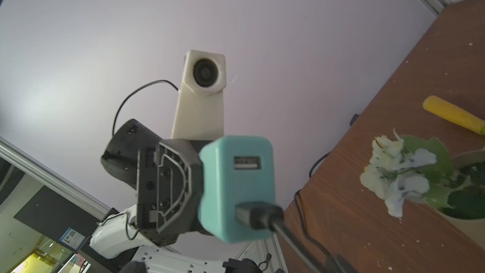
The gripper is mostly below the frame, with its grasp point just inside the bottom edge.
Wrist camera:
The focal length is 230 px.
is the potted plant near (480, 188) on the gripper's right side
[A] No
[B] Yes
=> B
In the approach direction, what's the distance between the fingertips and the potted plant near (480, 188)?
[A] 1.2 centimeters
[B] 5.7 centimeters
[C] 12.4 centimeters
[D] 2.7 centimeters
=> C
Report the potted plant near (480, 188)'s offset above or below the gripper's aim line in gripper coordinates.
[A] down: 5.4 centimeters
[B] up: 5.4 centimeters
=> A
